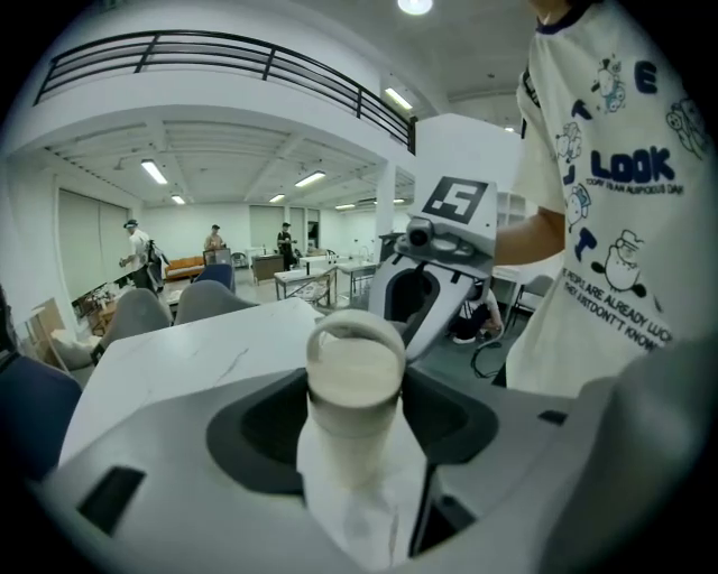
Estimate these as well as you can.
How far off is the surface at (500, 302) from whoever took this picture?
About 2.29 meters
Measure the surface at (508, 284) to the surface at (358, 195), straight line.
About 4.49 meters
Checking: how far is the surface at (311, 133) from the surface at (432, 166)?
About 2.39 meters
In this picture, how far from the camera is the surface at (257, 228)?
About 4.88 meters
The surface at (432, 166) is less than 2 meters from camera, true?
Nope
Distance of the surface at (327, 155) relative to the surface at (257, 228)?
About 3.45 meters
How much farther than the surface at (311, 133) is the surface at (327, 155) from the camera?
About 1.07 meters
